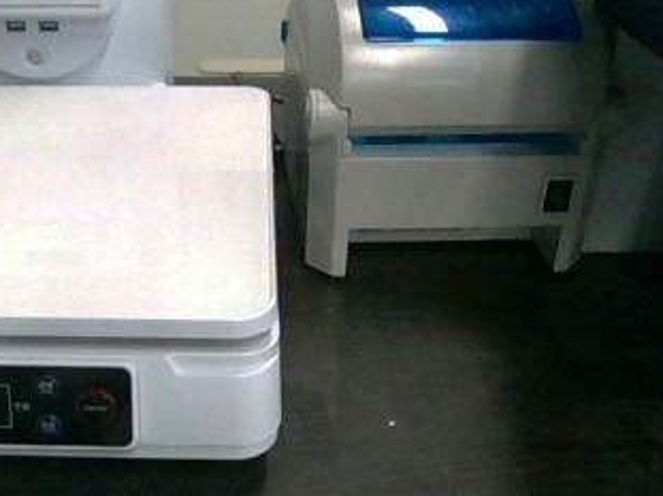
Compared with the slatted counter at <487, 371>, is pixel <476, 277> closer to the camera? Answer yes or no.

no

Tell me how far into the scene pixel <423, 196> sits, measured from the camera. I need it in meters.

0.53m

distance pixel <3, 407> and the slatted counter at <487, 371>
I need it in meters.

0.26m

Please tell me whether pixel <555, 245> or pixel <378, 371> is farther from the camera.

pixel <555, 245>

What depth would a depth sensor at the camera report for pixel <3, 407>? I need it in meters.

0.35m

